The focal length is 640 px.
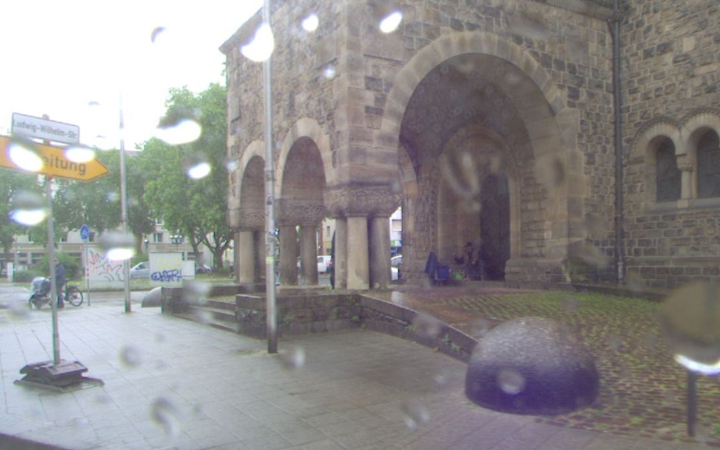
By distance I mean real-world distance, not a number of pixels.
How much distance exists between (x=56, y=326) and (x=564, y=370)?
11.9m

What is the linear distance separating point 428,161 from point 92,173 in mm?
11919

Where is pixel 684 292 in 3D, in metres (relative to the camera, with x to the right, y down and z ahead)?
(6.84, 1.35, 12.90)

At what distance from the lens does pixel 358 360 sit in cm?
825

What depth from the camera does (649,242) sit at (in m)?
13.9

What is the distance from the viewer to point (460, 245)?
59.4 feet

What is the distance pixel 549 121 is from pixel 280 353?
27.5ft

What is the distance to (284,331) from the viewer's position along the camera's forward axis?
10570mm

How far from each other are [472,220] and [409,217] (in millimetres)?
2255

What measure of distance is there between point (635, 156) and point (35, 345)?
1260cm

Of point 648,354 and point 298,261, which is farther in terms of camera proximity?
point 298,261

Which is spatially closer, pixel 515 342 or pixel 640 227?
pixel 515 342

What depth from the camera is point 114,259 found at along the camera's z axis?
33.5 metres

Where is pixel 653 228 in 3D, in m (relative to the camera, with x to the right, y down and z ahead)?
(6.57, 0.08, 13.86)

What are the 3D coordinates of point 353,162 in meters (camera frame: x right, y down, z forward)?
(-0.09, -1.06, 11.49)

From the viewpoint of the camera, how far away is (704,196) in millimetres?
13237

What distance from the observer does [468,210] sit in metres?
18.2

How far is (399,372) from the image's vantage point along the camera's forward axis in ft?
24.3

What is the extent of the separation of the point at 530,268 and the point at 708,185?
4.21 meters

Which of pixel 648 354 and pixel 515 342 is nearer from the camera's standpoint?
pixel 515 342

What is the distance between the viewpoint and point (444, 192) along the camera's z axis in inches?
720

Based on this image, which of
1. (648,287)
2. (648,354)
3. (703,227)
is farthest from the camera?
(648,287)

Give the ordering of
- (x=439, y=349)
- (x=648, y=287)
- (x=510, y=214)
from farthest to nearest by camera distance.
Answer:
(x=510, y=214)
(x=648, y=287)
(x=439, y=349)
